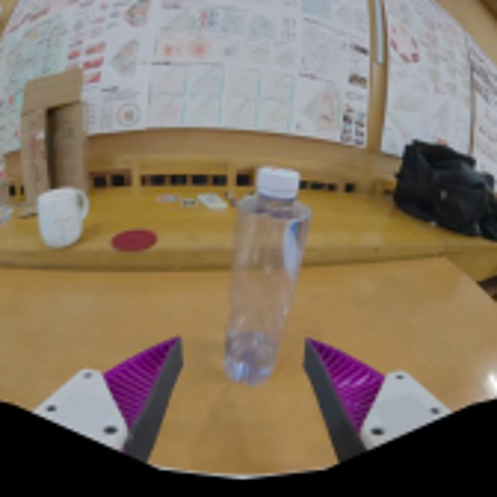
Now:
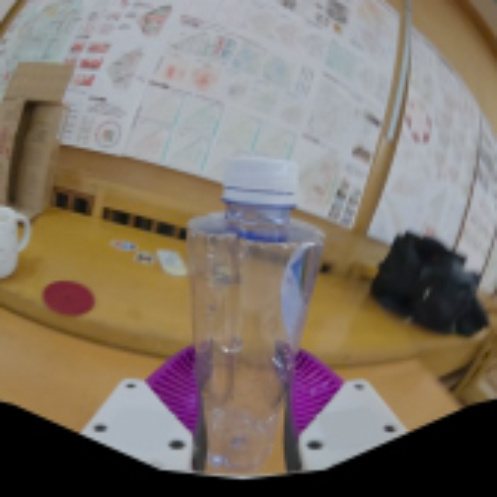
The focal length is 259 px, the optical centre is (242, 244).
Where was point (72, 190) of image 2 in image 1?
[107, 171]
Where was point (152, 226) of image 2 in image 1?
[187, 180]
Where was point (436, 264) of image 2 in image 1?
[446, 167]
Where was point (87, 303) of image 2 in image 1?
[151, 239]
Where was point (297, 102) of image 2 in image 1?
[286, 47]
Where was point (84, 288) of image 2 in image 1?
[145, 231]
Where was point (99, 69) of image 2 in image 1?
[102, 65]
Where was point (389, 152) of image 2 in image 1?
[382, 75]
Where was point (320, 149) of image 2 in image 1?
[319, 83]
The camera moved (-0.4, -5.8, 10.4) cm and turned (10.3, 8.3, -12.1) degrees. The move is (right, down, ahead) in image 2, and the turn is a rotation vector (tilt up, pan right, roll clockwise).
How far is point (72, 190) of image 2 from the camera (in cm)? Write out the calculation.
Match in image 1: (107, 171)
Lens distortion: too large to triangulate
Depth: about 67.9 cm
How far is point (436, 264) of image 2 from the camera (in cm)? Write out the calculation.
Match in image 1: (446, 167)
Lens distortion: too large to triangulate
Depth: about 65.3 cm
